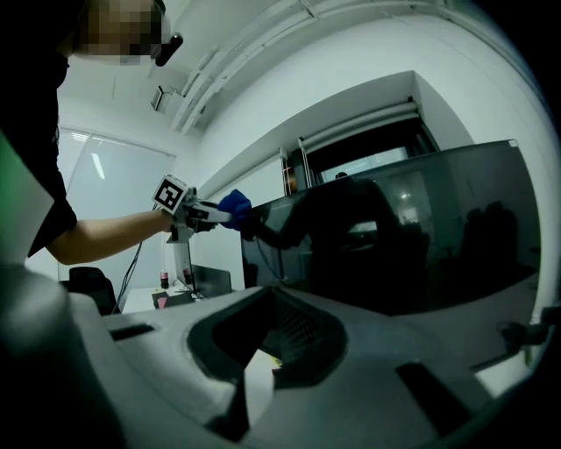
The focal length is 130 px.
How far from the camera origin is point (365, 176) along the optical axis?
161mm

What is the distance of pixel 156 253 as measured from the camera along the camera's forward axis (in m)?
1.119

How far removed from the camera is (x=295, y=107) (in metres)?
0.572

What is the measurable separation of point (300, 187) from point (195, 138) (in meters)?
1.901

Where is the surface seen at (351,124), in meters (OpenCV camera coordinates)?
(0.408, -0.528, 0.547)

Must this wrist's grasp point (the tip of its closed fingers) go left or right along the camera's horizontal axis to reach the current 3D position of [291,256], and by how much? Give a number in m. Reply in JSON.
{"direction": "right", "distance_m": 0.036}

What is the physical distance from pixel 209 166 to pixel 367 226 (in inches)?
54.32

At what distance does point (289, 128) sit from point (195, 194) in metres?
0.633

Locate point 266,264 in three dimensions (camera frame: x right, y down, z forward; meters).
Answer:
(-0.016, 0.082, 0.261)

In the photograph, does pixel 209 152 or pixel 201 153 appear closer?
pixel 209 152

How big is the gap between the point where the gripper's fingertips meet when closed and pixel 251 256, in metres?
0.192

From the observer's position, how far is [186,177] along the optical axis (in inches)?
58.17

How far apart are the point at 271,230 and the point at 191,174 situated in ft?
5.920

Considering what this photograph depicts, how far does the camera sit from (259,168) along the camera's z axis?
0.912 metres

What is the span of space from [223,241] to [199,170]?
91.3cm

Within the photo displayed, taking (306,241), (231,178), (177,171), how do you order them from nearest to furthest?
1. (306,241)
2. (231,178)
3. (177,171)

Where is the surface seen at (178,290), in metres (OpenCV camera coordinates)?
(-0.870, 0.605, 0.969)

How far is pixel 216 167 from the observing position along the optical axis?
1045mm

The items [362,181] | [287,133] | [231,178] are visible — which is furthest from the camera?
[231,178]

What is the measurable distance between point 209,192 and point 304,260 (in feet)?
4.545

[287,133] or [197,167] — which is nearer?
[287,133]

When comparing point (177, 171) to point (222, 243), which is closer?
point (222, 243)

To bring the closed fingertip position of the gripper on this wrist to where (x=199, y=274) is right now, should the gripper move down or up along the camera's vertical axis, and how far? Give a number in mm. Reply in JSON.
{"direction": "down", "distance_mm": 341}

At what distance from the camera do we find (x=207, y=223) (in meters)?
0.339

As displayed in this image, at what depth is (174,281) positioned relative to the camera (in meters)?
1.128

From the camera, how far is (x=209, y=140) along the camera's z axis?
4.421 ft

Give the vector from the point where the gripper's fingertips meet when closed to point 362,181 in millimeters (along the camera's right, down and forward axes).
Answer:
(131, -113, 57)
